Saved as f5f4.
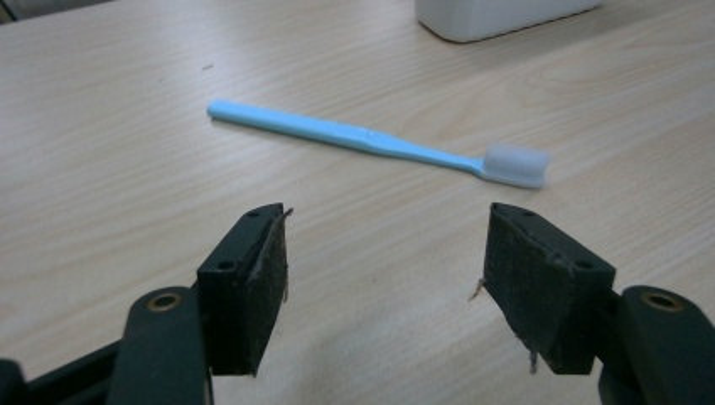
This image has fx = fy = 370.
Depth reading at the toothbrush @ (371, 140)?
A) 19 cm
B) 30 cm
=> A
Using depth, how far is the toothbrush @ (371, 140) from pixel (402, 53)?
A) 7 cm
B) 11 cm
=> B
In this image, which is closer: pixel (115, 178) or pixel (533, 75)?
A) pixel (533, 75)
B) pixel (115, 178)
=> B
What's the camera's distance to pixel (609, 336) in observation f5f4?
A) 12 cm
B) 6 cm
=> B
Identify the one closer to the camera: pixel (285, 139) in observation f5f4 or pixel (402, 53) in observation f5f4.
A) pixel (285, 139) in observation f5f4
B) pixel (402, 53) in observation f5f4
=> A
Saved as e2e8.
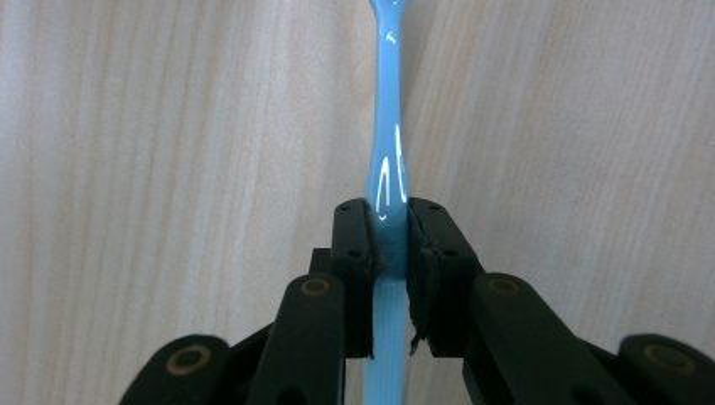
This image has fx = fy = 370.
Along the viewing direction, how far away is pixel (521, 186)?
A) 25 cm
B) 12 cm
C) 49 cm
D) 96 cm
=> B
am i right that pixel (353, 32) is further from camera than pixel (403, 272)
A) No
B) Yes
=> B
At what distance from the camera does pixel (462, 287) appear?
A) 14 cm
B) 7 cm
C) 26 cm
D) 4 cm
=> B
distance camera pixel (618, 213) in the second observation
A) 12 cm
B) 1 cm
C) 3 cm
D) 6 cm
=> A
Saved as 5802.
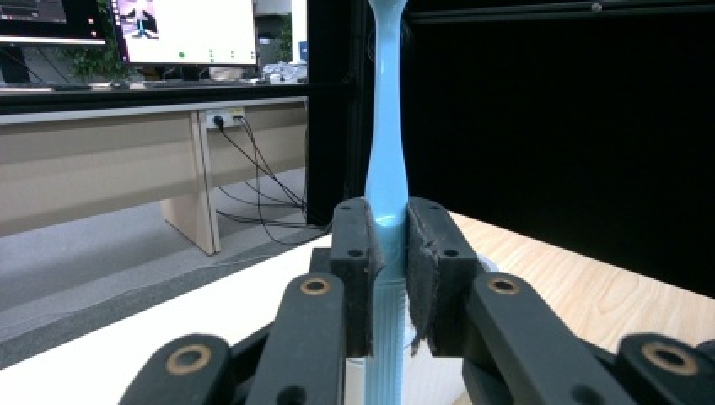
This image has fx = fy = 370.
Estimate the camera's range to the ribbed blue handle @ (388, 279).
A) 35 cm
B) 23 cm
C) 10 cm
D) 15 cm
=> C
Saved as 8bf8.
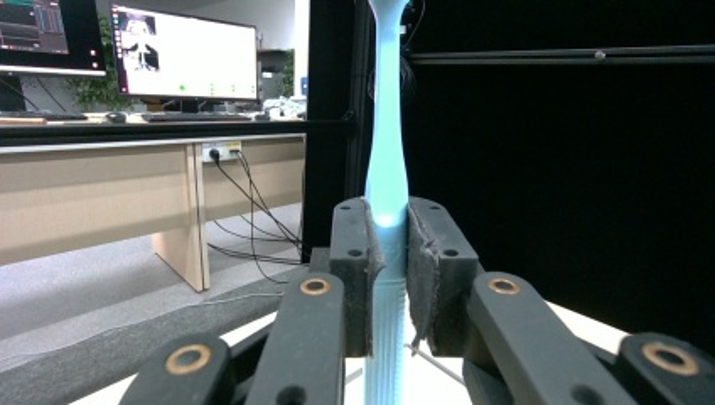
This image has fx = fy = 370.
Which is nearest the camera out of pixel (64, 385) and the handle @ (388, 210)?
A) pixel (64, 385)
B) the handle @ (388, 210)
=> B
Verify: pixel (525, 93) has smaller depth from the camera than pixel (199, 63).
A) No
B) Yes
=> B
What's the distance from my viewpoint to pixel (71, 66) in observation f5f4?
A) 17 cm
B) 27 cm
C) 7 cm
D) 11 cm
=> B
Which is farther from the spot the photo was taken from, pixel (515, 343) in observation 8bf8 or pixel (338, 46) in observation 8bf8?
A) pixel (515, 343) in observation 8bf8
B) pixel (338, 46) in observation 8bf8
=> B
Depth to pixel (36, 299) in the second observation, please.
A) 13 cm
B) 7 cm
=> A
